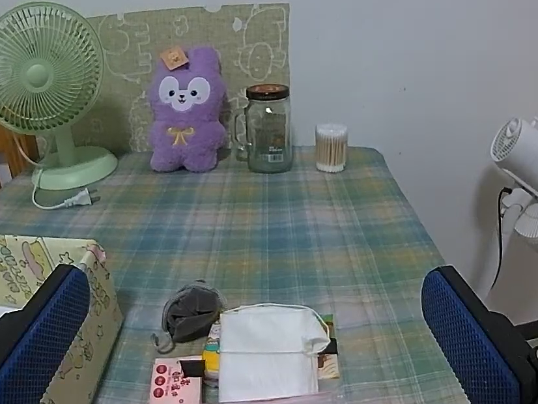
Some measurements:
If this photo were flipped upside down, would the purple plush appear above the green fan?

Yes

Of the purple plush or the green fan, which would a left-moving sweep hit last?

The green fan

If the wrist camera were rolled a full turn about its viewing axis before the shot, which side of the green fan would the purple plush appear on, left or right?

Right

